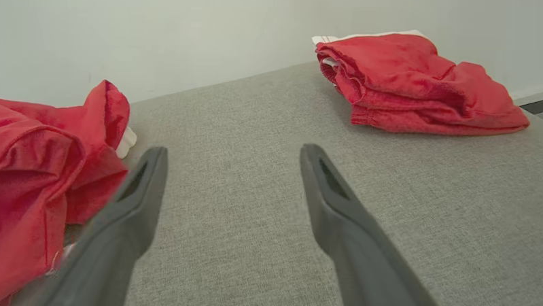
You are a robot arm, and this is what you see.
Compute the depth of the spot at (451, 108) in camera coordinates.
27.6 centimeters
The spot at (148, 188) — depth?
8.9 centimeters
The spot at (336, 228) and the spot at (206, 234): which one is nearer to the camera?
the spot at (336, 228)
